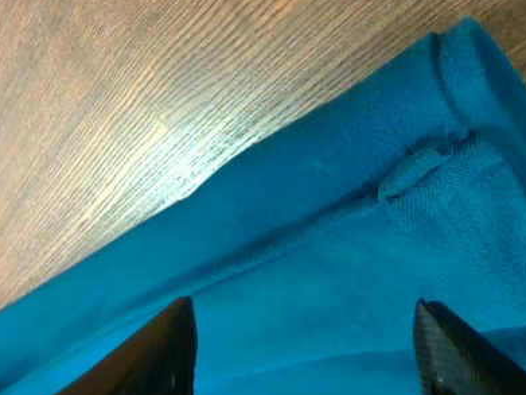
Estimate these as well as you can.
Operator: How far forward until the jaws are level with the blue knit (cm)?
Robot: 4.7
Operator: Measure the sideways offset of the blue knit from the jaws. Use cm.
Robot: right: 3.1
